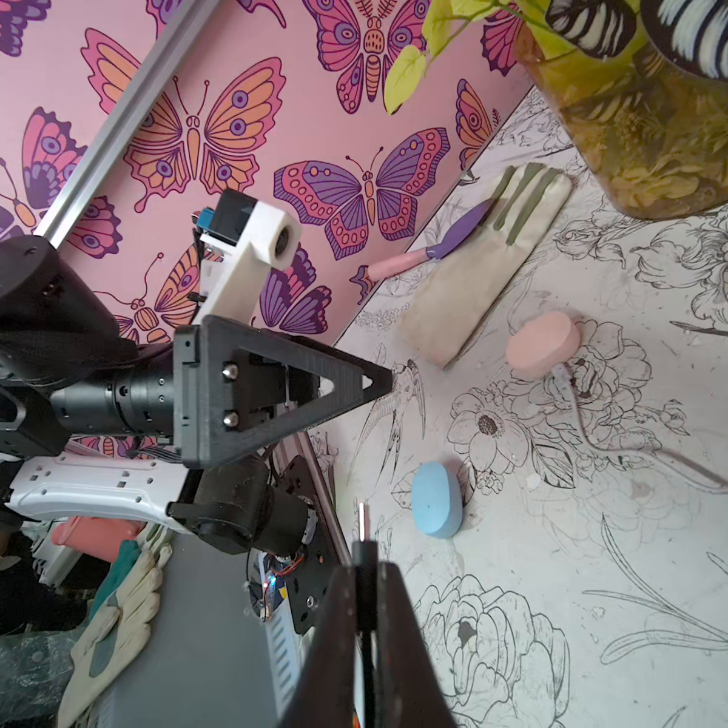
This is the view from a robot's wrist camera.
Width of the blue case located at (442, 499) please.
~0.044 meters.

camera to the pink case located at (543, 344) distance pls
~0.341 meters.

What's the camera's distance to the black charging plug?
~0.094 meters.

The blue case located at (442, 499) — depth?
~0.340 meters.

